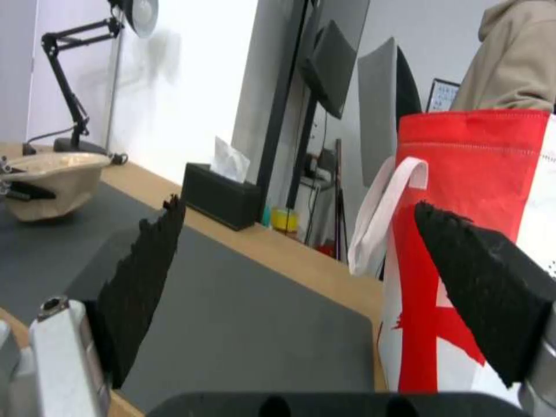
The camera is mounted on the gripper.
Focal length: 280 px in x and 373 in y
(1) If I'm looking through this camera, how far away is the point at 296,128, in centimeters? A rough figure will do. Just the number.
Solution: 148
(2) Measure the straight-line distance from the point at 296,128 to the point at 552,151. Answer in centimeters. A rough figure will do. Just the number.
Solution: 130
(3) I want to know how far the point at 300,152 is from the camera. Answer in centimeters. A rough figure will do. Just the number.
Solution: 152
